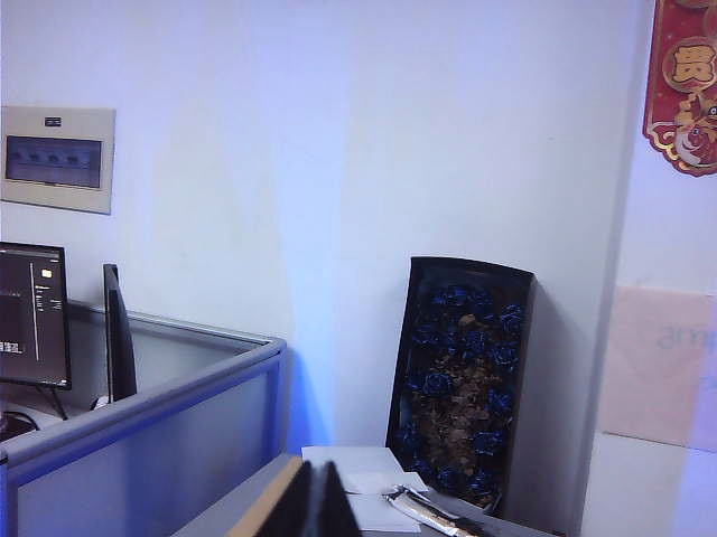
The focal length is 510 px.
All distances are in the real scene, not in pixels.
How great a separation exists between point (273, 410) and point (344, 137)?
23.56 inches

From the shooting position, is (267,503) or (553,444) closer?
(267,503)

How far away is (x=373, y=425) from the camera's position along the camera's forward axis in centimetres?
107.2

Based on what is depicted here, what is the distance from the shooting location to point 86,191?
1.327 metres

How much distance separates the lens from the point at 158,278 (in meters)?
1.259

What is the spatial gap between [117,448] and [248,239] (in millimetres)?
558

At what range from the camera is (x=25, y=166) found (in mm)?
1400

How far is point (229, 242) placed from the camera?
117.6cm

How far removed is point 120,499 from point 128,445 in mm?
76

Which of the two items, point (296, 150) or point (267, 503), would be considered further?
point (296, 150)

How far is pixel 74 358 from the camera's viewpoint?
4.260 feet

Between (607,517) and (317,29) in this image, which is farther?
(317,29)

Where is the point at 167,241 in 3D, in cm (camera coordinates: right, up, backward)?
(-48.0, 6.3, -124.1)

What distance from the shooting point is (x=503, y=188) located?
3.106ft

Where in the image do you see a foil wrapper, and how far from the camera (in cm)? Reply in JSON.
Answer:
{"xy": [431, 511], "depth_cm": 67.1}

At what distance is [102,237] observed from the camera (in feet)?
4.325

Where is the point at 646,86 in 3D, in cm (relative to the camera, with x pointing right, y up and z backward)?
(36.7, 23.5, -66.5)

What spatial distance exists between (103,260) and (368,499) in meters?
0.981
